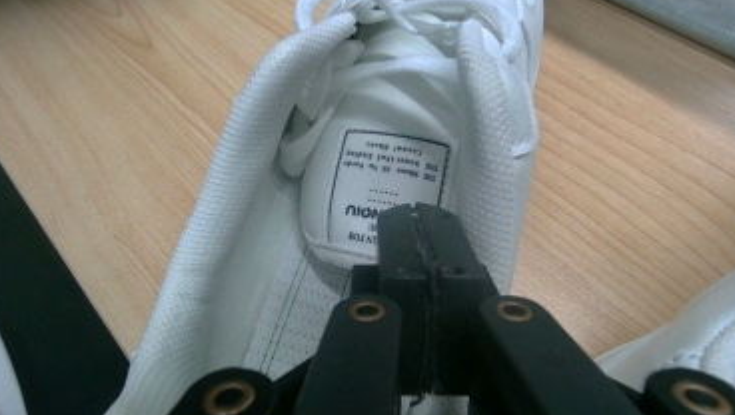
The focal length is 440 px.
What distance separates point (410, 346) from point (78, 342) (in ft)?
0.54

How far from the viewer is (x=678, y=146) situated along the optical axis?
197 millimetres

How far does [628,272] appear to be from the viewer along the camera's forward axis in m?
0.17

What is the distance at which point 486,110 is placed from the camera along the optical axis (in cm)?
10.5

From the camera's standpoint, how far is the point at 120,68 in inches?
9.88

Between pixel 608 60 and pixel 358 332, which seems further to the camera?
pixel 608 60

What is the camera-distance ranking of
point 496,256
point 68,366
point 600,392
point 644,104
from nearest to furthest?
point 600,392 < point 496,256 < point 68,366 < point 644,104

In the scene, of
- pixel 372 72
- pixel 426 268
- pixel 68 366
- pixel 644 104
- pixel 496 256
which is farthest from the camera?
pixel 644 104

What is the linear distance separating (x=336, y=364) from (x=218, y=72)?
221mm

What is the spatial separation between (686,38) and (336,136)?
0.20 m

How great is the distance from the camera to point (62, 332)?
0.18 meters

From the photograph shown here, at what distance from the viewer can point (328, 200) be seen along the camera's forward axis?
15.6 centimetres

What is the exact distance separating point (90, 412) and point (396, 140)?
0.15m

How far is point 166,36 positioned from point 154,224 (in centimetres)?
12.7

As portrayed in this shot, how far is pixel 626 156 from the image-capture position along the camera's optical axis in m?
0.20

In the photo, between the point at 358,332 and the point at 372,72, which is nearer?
the point at 358,332

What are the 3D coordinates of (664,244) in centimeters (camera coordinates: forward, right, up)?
(17.6, 12.3, -1.5)

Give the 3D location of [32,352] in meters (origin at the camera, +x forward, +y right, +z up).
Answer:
(0.181, -0.139, -0.060)

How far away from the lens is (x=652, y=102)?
0.21 m

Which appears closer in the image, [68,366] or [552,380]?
[552,380]

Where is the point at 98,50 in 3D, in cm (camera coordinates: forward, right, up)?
(26.0, -15.9, 9.3)

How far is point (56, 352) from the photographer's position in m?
0.18

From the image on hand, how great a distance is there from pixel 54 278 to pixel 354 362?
0.634 feet
